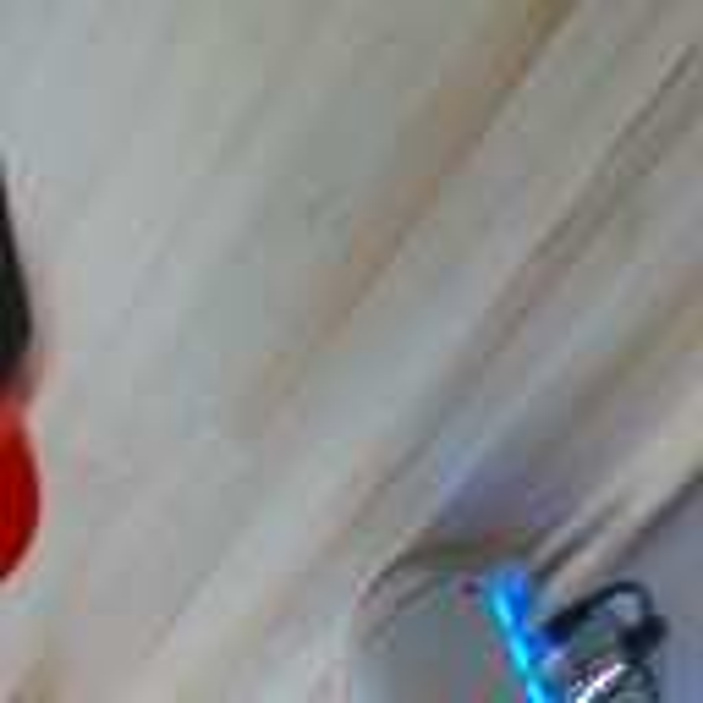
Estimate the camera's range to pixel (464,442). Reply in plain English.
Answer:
Looks like 46.4 centimetres.
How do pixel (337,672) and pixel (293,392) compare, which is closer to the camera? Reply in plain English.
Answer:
Should be pixel (293,392).
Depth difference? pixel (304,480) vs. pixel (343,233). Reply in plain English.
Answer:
Looks like 8.1 centimetres.
